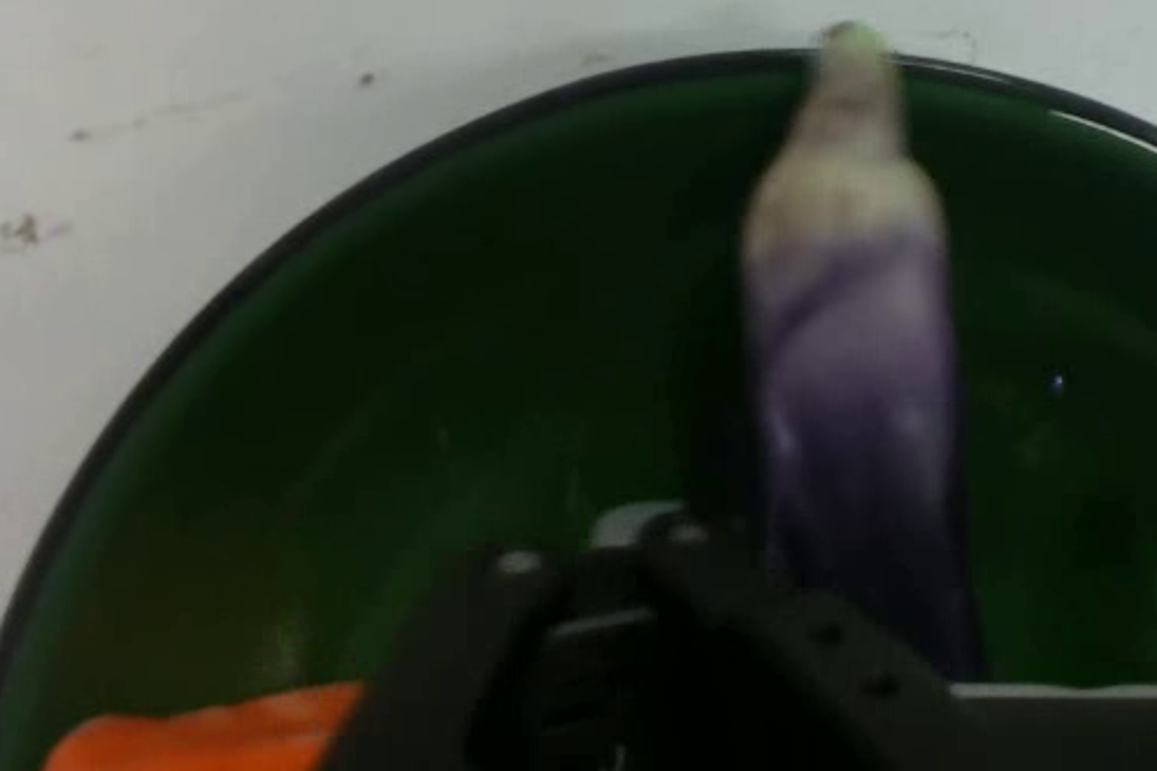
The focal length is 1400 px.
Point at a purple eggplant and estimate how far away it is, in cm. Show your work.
Location: (844, 238)
Edges: (754, 364), (953, 347)
Apparent span = √((953 − 754)² + (364 − 347)²) = 200 px
True span ≈ 2.6 cm
Distance = focal length × true span ÷ apparent span = 1400 × 2.6 ÷ 200 = 18.2 cm
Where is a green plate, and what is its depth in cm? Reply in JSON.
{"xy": [482, 354], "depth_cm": 21.2}
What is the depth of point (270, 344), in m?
0.202
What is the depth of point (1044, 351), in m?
0.211
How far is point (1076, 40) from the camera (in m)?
0.234
